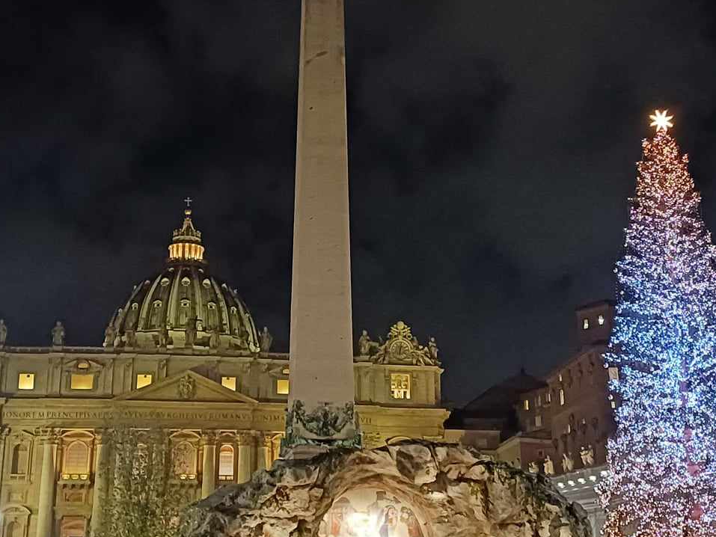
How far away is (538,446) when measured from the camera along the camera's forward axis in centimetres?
7075

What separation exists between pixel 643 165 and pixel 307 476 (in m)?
12.4

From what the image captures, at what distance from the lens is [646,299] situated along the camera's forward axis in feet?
80.8

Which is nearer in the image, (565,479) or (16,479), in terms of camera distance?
(565,479)

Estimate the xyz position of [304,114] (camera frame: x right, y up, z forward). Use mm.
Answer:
(-1301, 3739, 23175)

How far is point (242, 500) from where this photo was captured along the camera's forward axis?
798 inches

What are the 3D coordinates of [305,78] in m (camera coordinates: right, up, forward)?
(-1.28, 4.65, 23.48)

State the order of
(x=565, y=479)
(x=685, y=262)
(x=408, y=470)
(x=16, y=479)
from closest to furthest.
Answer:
(x=408, y=470) → (x=685, y=262) → (x=565, y=479) → (x=16, y=479)

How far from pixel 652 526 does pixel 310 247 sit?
10.7 m

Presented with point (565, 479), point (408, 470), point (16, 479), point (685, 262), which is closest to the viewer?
point (408, 470)

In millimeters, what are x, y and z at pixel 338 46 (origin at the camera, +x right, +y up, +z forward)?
(-477, 5487, 23716)

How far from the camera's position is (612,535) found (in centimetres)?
2334

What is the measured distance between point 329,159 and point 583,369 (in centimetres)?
4624

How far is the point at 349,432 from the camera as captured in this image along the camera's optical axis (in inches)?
863

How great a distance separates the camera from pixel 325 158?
22.6 meters

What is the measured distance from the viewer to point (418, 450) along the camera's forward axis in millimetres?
20971

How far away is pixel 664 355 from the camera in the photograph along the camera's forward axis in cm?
2426

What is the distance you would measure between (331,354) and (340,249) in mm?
2422

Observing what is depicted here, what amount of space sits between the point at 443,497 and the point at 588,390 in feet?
146

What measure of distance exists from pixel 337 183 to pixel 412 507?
7.94 metres

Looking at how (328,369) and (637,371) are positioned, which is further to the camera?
(637,371)

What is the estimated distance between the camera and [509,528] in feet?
67.4
